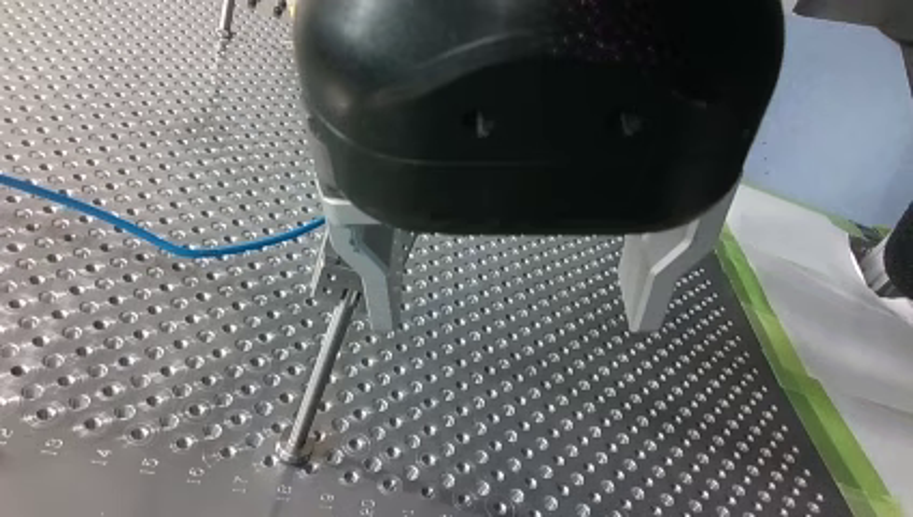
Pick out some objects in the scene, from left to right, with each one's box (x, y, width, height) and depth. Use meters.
metal post: [278, 291, 82, 172]; 0.318 m
green tape: [717, 228, 185, 289]; 0.489 m
white paper sheet: [728, 187, 185, 324]; 0.684 m
metal post: [859, 237, 37, 60]; 0.891 m

